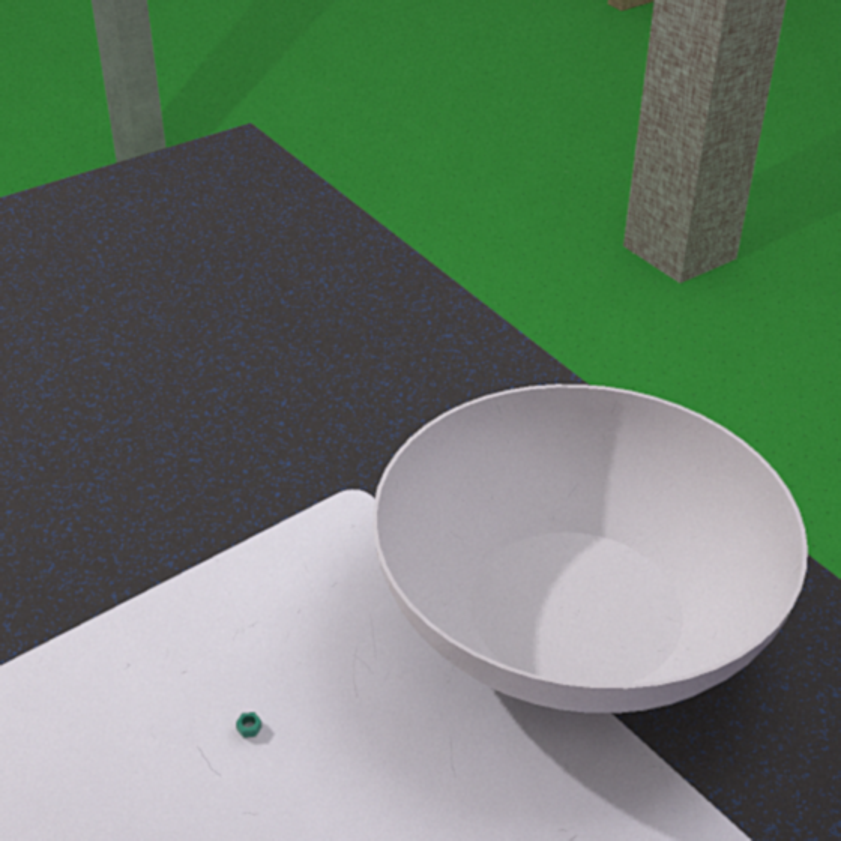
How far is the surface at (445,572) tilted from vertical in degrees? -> 51
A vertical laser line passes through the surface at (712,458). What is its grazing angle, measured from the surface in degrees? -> 22
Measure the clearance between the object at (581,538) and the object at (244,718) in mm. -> 76
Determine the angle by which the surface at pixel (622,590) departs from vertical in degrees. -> 90
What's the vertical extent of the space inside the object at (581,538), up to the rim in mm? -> 58
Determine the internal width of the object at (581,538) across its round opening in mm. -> 186
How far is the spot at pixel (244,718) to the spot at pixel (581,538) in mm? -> 191
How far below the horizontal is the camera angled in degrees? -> 40
